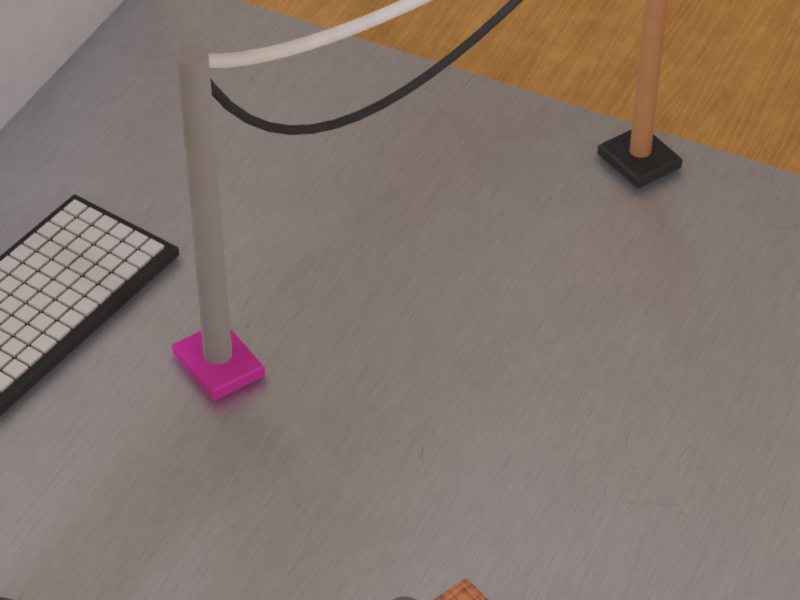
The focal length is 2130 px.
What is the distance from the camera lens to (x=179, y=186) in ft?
6.85

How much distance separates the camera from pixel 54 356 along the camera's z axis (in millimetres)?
1910

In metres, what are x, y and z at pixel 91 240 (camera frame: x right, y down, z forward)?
(-0.291, -0.056, 2.010)

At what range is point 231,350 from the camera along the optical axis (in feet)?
6.24

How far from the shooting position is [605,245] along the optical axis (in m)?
2.03

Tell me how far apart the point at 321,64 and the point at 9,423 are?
0.56 meters

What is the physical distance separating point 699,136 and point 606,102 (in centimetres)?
15.5

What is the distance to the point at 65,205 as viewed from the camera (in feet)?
6.72

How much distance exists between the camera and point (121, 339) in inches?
76.47

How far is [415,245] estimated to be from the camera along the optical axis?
79.92 inches

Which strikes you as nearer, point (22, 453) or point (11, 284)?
point (22, 453)

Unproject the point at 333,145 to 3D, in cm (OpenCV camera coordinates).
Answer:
(-6.7, -15.5, 213.1)

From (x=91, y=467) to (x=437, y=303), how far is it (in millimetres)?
360

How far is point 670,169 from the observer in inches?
82.55

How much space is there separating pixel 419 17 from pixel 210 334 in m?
1.60

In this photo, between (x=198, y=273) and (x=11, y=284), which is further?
(x=11, y=284)

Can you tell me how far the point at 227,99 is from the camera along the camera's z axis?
1.72 m

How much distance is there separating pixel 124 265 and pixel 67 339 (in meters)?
0.10

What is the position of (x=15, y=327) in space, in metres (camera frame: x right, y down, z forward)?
(-0.348, 0.025, 1.929)

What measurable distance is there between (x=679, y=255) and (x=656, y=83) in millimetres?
166
